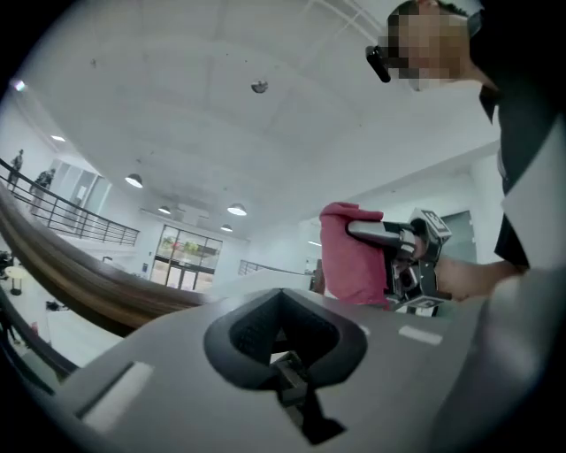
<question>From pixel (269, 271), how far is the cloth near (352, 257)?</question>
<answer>1.50 metres</answer>
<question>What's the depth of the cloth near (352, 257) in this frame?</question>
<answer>0.18 metres</answer>
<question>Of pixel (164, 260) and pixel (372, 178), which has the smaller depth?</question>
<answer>pixel (372, 178)</answer>
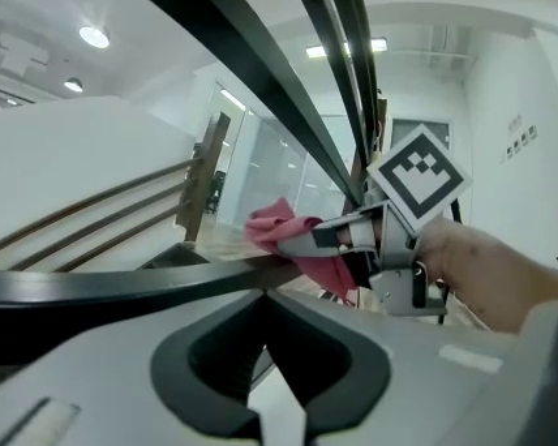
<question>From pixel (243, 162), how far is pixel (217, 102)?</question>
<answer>1.10 metres</answer>
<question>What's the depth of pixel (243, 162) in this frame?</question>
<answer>3.28 metres</answer>
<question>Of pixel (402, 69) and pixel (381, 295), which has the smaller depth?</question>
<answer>pixel (381, 295)</answer>
